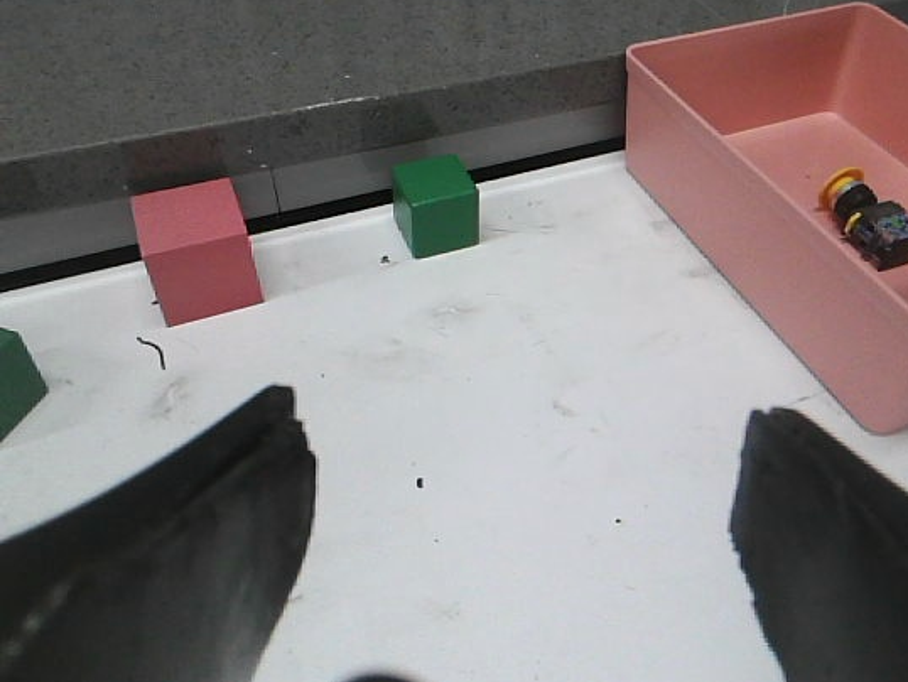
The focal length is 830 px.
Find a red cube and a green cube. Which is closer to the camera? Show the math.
Red cube: pixel (193, 230), depth ~ 49.2 cm
Green cube: pixel (436, 200), depth ~ 54.8 cm
Comparison: 49.2 < 54.8
Answer: red cube
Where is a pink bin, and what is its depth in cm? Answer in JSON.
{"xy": [745, 115], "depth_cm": 70.3}
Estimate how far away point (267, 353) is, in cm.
50.1
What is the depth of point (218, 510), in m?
0.086
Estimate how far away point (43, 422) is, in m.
0.456
